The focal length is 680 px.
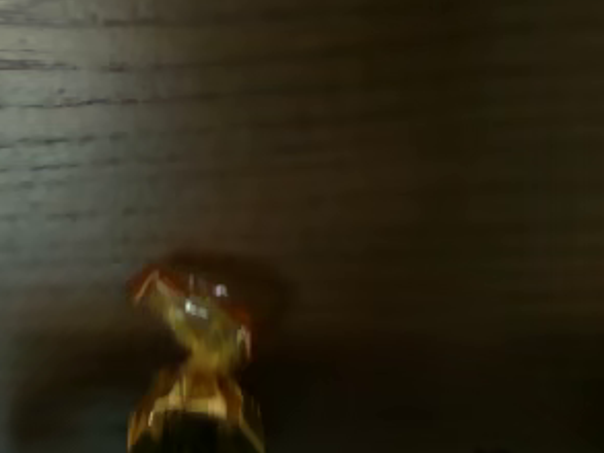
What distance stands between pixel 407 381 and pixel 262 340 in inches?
1.01

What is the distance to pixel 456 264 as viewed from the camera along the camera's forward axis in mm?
113

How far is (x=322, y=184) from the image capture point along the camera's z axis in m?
0.11

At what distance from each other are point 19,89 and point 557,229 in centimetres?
8.8

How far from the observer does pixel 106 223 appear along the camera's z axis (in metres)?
0.10

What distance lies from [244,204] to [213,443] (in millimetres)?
36

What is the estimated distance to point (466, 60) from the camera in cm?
10.7

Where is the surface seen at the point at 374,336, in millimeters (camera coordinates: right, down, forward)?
(12, 18, 113)

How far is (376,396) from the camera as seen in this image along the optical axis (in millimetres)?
115

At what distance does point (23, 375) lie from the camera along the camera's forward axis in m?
0.10

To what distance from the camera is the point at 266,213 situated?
4.20 inches

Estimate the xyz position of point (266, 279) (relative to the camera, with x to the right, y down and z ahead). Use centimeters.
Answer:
(-0.6, 0.9, 10.9)

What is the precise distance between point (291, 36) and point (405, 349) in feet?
0.18

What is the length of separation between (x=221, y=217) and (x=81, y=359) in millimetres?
33

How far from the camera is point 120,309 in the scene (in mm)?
106

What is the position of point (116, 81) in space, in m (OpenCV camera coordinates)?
(-0.028, -0.022, 0.100)

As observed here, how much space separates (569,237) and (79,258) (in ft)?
0.26

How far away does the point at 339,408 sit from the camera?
0.376 ft
